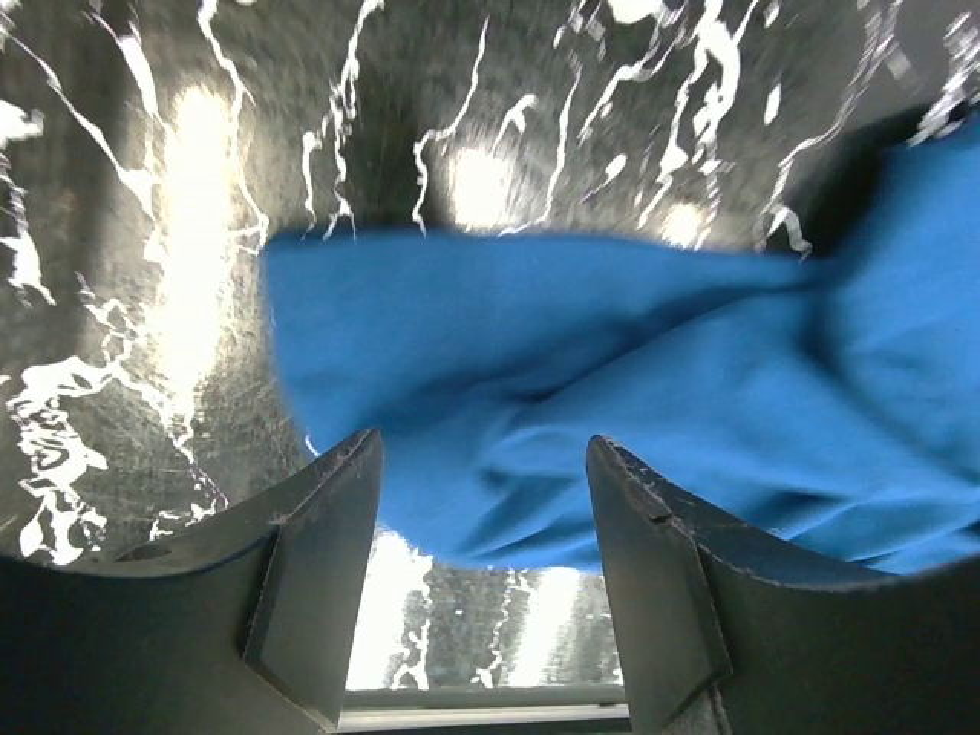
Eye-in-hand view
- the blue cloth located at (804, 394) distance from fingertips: 5.8 inches
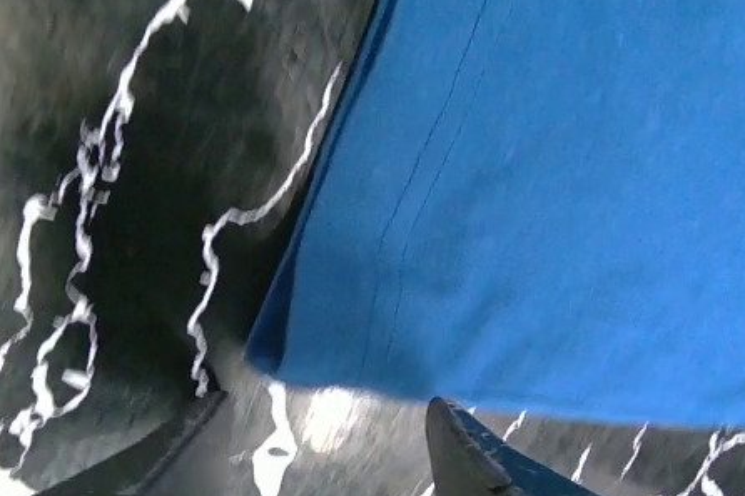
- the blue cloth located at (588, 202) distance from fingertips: 3.4 inches
